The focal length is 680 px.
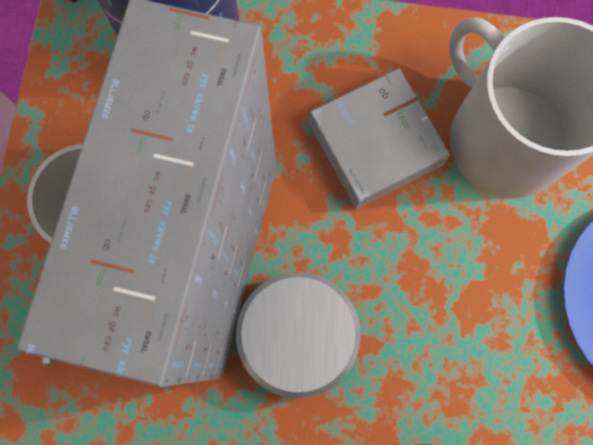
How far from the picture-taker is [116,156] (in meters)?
0.291

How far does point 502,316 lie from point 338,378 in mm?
134

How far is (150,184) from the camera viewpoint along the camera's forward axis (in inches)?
11.35

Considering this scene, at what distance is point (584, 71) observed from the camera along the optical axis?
466mm

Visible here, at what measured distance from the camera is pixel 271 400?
0.486 metres

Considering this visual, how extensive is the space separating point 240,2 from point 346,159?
16.6 centimetres

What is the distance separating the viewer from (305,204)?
1.693 feet

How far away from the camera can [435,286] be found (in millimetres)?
503

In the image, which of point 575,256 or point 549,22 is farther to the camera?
point 575,256

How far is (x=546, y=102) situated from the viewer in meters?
0.528

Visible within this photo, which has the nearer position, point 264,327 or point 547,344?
point 264,327

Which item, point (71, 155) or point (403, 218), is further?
point (403, 218)

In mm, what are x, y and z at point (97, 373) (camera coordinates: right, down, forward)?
(-143, 108, 491)

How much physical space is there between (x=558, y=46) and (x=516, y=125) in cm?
7.9

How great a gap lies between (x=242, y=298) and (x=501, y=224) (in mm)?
202

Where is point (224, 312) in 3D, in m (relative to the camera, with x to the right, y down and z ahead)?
(-0.044, 0.055, 0.418)

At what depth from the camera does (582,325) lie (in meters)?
0.482

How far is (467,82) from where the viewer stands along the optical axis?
0.507 meters

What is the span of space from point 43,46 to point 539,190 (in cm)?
40.2

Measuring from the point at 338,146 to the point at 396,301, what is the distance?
12.2 cm

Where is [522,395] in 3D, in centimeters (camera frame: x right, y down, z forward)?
(16.1, 12.4, 48.7)
